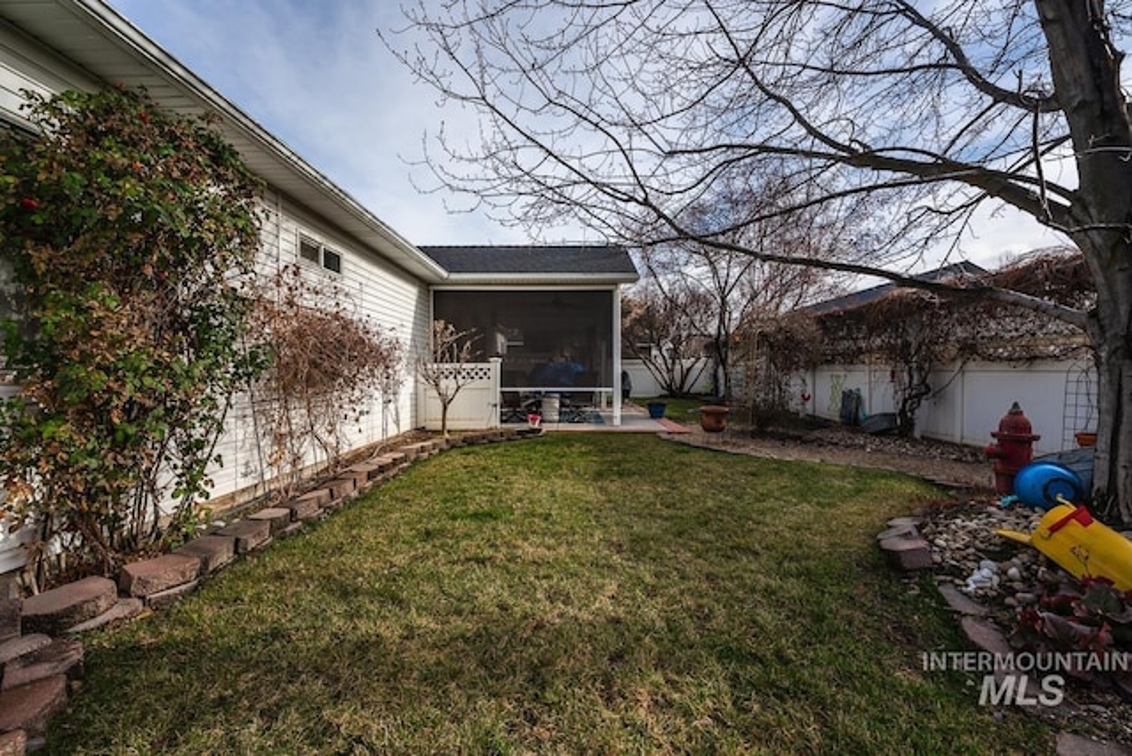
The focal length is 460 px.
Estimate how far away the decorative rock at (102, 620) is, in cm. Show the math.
Edge pixels: (67, 630), (144, 605)
Actual span ≈ 39.4 cm
Span in the image = sqrt((144 - 67)^2 + (630 - 605)^2) = 81 px
Depth = focal length * actual span / span in the image = 460 * 39.4 / 81 = 223.8 cm
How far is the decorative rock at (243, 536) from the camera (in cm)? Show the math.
Edge pixels: (216, 532), (272, 538)
Actual span ≈ 38.0 cm
Span in the image = sqrt((272 - 216)^2 + (538 - 532)^2) = 56 px
Depth = focal length * actual span / span in the image = 460 * 38.0 / 56 = 312.1 cm
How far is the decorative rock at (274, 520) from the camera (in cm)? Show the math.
Edge pixels: (247, 518), (291, 518)
Actual span ≈ 32.5 cm
Span in the image = 291 - 247 = 44 px
Depth = focal length * actual span / span in the image = 460 * 32.5 / 44 = 339.8 cm
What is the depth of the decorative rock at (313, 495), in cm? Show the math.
Edge pixels: (295, 500), (331, 498)
Actual span ≈ 30.9 cm
Span in the image = sqrt((331 - 295)^2 + (500 - 498)^2) = 36 px
Depth = focal length * actual span / span in the image = 460 * 30.9 / 36 = 394.8 cm
